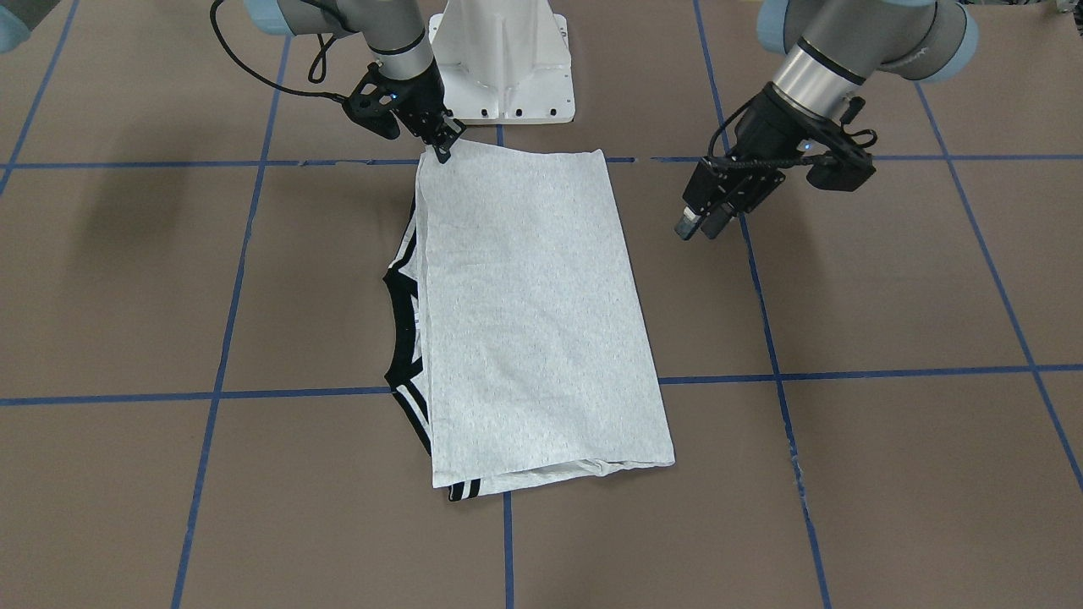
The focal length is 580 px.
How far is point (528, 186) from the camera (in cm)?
95.9
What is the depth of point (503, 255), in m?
0.915
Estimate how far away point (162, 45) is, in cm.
107.2
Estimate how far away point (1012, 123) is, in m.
1.093
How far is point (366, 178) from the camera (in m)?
0.970
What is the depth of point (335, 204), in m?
0.951
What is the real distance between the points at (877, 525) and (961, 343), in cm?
32.4
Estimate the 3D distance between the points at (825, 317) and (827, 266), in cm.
9.2
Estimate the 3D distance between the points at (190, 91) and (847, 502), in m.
1.233
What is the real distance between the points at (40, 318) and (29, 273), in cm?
8.5
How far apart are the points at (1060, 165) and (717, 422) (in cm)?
84.8
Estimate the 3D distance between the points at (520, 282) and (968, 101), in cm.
94.3
